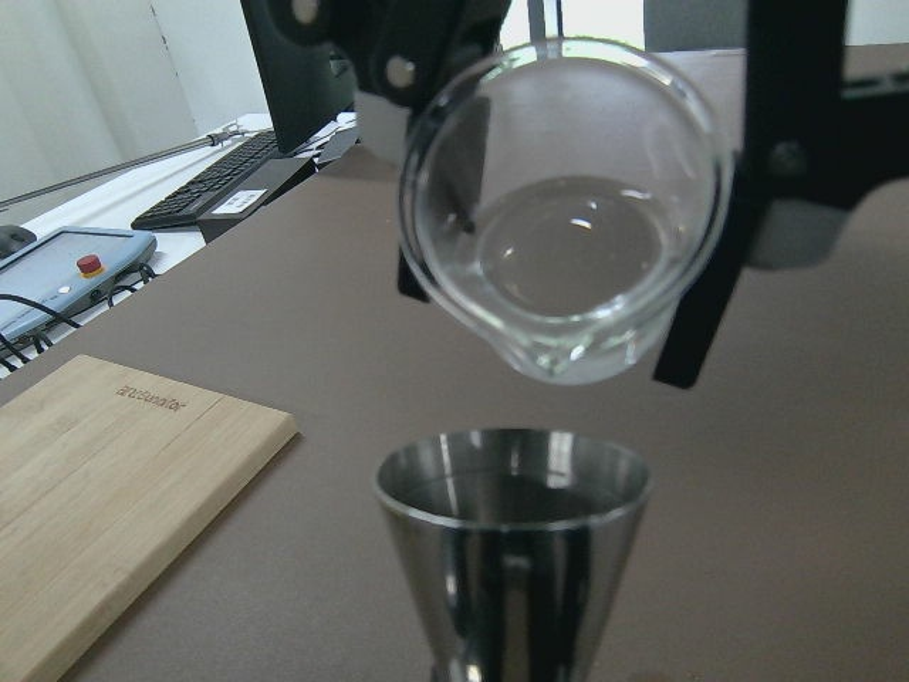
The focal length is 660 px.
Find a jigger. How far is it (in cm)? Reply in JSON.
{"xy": [537, 496], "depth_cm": 13.3}
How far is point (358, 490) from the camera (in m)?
0.406
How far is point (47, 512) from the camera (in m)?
0.406
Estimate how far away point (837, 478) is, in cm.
35.9
